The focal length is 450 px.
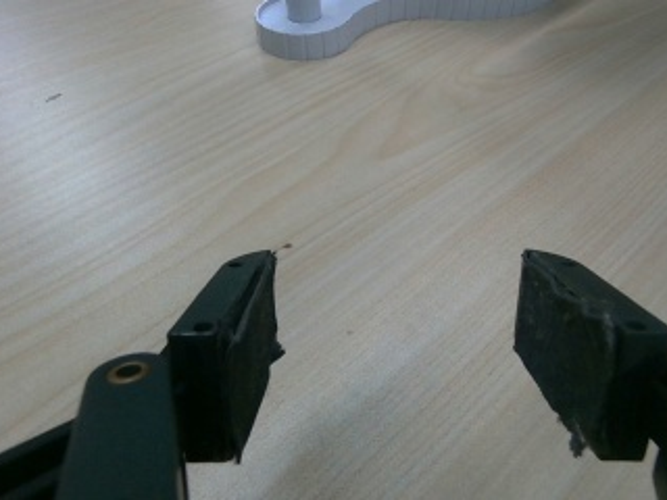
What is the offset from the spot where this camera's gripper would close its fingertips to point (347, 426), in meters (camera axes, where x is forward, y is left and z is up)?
(0.015, 0.013, -0.043)

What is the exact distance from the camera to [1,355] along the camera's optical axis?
5.75 inches

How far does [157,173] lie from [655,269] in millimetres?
201

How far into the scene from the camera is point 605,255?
16.1cm

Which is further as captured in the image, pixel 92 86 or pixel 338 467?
pixel 92 86

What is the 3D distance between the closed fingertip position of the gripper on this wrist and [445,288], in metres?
0.05

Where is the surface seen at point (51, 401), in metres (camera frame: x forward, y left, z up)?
(0.135, 0.082, -0.044)

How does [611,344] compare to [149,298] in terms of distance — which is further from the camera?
[149,298]

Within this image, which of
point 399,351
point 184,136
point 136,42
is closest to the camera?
point 399,351

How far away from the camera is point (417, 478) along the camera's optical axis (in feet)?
0.38

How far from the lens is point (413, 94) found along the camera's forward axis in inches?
9.12

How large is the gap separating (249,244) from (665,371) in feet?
0.44

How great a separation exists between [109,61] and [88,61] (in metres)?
0.01

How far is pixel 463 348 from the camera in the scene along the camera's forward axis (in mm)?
140

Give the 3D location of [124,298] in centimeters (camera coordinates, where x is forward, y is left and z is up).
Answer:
(15.7, 7.1, -1.7)

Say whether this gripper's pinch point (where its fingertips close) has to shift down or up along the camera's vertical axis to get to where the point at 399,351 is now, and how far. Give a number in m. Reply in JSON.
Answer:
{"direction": "down", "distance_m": 0.025}

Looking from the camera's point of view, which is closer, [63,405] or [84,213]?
[63,405]

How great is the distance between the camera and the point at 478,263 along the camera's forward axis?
6.33 inches

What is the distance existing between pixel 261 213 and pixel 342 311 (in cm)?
5.6

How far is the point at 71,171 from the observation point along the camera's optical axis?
20.3 cm

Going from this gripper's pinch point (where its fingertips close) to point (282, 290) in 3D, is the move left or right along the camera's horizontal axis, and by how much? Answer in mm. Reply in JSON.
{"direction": "left", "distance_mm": 34}

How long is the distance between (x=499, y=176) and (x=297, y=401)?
4.94 inches

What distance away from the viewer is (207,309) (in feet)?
0.25

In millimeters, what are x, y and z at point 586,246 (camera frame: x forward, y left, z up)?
(164, -95, 1)

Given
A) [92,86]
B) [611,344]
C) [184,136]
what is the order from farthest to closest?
[92,86], [184,136], [611,344]

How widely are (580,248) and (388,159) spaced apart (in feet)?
0.28

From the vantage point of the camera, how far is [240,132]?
0.709 feet
